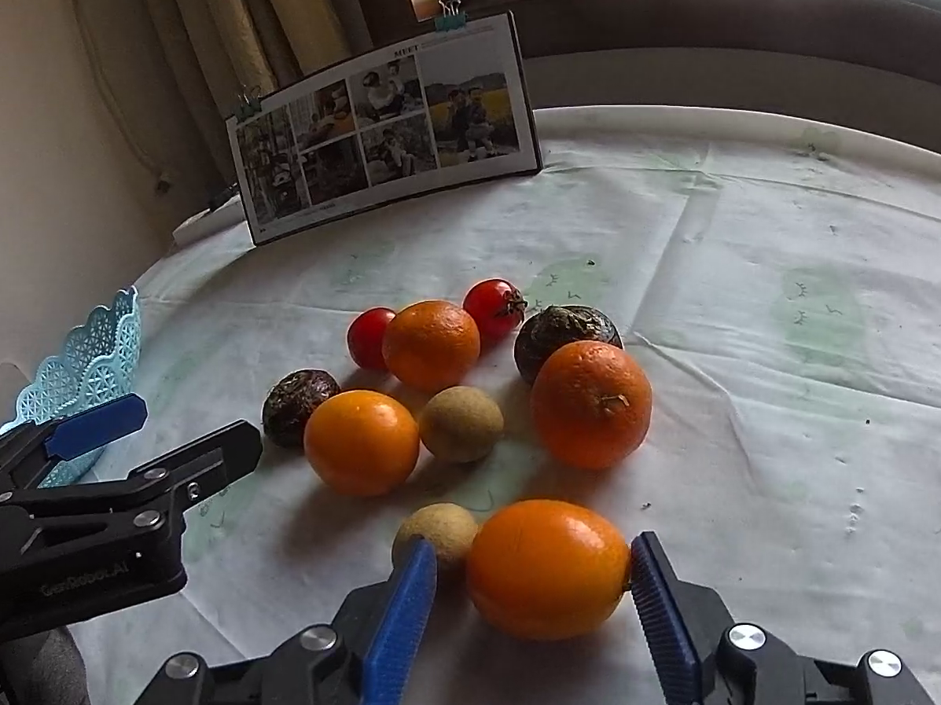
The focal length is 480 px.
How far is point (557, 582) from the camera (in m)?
0.105
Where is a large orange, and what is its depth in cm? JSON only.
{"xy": [547, 567], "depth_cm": 10.6}
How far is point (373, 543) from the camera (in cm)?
15.7
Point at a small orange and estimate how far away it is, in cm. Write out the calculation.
Pixel: (360, 436)
Edges: (361, 390), (361, 495)
Size in pixels = 495 − 390 = 105 px
Real size ≈ 3.6 cm
Distance = focal length × real size ÷ size in pixels = 480 × 3.6 ÷ 105 = 16.5 cm
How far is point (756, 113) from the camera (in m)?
0.314
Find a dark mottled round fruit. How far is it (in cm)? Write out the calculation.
Pixel: (560, 326)
Edges: (515, 355), (609, 318)
Size in pixels = √((609 − 515)² + (355 − 318)²) = 101 px
Real size ≈ 3.9 cm
Distance = focal length × real size ÷ size in pixels = 480 × 3.9 ÷ 101 = 18.5 cm
